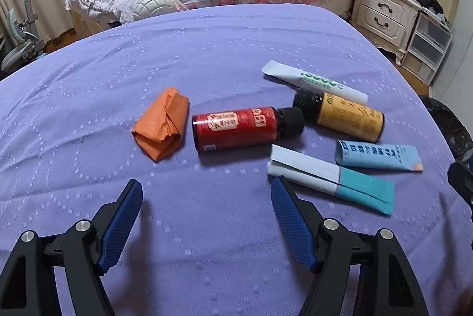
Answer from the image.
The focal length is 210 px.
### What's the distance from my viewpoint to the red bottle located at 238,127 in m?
0.124 meters.

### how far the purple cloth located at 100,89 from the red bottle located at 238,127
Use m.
0.153 meters.

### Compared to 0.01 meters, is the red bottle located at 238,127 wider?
Yep.

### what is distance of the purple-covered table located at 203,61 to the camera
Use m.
0.202 meters.

